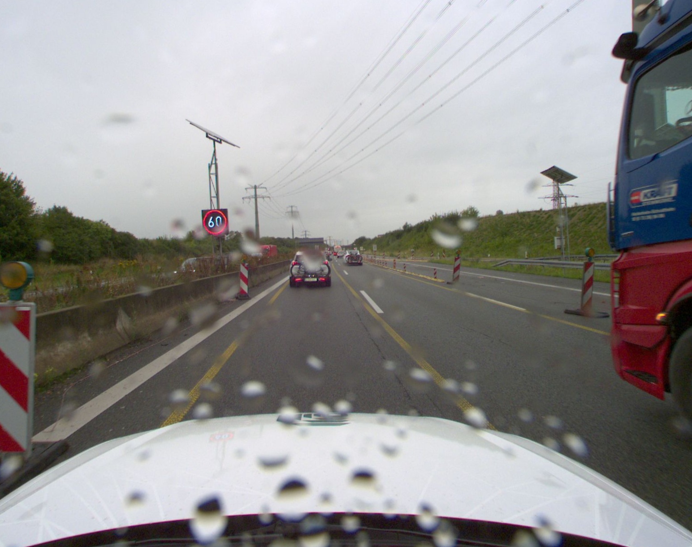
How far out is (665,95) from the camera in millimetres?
3583

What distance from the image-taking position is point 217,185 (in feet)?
61.5

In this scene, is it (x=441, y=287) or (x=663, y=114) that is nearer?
(x=663, y=114)

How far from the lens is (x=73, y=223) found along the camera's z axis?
54.2 meters

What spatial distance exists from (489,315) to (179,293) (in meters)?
7.14

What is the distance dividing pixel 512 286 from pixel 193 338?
13.6m

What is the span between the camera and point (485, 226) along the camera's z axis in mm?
68947

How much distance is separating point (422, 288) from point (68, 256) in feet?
161

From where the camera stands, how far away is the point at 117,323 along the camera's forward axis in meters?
6.84

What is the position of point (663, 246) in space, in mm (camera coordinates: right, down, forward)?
(2547, -226, 3781)

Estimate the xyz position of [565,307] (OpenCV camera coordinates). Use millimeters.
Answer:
(5469, 812, 11673)

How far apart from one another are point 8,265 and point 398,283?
149 ft

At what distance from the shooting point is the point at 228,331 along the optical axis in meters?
8.35

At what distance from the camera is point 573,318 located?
31.6 feet

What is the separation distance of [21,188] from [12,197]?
3.35 m

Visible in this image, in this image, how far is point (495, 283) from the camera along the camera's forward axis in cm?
1924

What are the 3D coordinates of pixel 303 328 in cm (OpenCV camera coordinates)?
(-90, 106, 864)

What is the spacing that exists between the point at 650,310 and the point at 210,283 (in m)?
10.9

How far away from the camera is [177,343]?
727 centimetres

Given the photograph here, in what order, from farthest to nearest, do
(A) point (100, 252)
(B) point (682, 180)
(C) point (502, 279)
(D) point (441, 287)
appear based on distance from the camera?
(A) point (100, 252) > (C) point (502, 279) > (D) point (441, 287) > (B) point (682, 180)

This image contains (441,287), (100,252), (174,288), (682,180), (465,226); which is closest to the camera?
(682,180)

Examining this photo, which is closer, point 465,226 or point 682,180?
point 682,180

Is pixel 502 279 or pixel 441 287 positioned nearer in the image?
pixel 441 287
